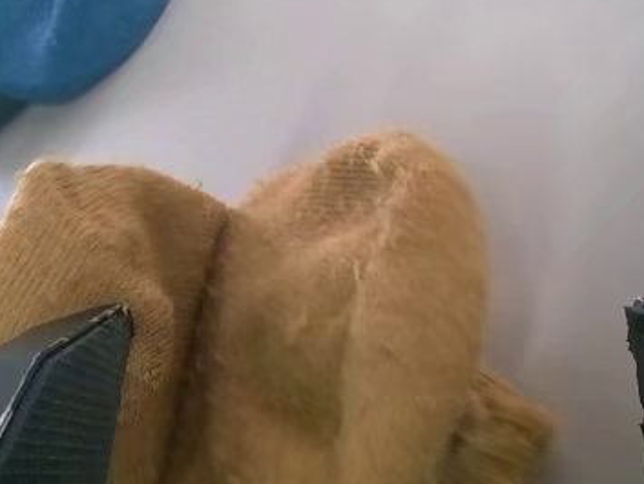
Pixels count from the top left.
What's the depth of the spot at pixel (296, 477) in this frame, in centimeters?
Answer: 9.7 cm
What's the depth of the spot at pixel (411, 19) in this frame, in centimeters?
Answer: 17.8 cm
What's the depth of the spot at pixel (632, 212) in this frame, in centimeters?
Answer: 12.5 cm
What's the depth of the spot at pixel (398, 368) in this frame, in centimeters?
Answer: 9.2 cm
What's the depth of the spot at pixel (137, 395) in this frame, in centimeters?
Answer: 10.1 cm
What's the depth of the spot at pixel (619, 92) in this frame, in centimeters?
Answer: 13.8 cm
